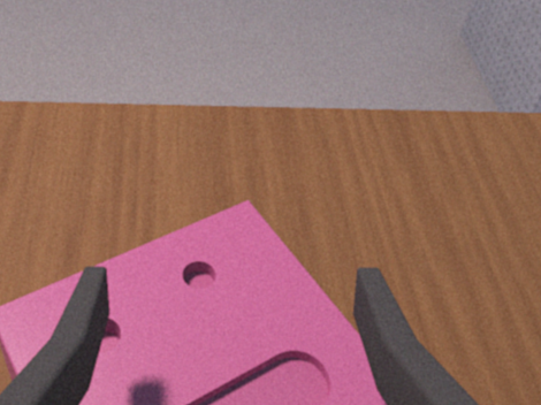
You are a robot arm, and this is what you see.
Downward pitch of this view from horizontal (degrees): 48
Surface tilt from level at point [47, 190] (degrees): 0
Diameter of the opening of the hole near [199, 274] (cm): 1
